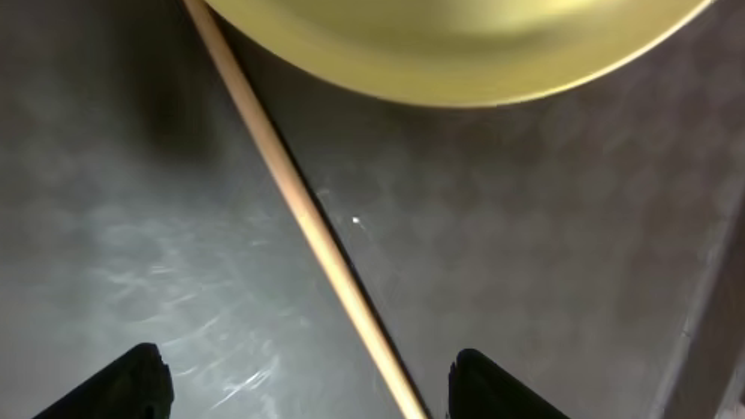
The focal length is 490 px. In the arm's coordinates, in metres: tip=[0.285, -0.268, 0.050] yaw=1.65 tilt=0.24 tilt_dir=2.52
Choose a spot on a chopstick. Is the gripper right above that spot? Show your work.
Chopstick: pixel (305, 214)
Going straight down, the gripper lands at: (277, 260)
Gap right in the image ≈ 0.008 m
Gap up in the image ≈ 0.015 m
Image right, in the arm's axes = (cos(yaw), sin(yaw)) = (cos(1.65), sin(1.65)) = (-0.079, 0.997)
Image up, in the arm's axes = (-sin(yaw), cos(yaw)) = (-0.997, -0.079)
Move = gap right · image right + gap up · image up = 0.008 · (-0.079, 0.997) + 0.015 · (-0.997, -0.079) = (-0.016, 0.007) m
New position = tip + move = (0.285, -0.268) + (-0.016, 0.007) = (0.269, -0.261) m
Length of the move = √((-0.016)² + 0.007²) = 0.017 m
Lined up (within 0.02 m)? 0.017 < 0.02, so yes
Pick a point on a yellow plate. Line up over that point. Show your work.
Yellow plate: pixel (455, 3)
Going straight down, the gripper lands at: (277, 260)
Gap right in the image ≈ 0.048 m
Gap up in the image ≈ 0.074 m
Image right, in the arm's axes = (cos(yaw), sin(yaw)) = (cos(1.65), sin(1.65)) = (-0.079, 0.997)
Image up, in the arm's axes = (-sin(yaw), cos(yaw)) = (-0.997, -0.079)
Move = gap right · image right + gap up · image up = 0.048 · (-0.079, 0.997) + 0.074 · (-0.997, -0.079) = (-0.078, 0.042) m
New position = tip + move = (0.285, -0.268) + (-0.078, 0.042) = (0.207, -0.226) m
Length of the move = √((-0.078)² + 0.042²) = 0.089 m
Lined up to begin with (within 0.02 m)? 0.089 ≥ 0.02, so no
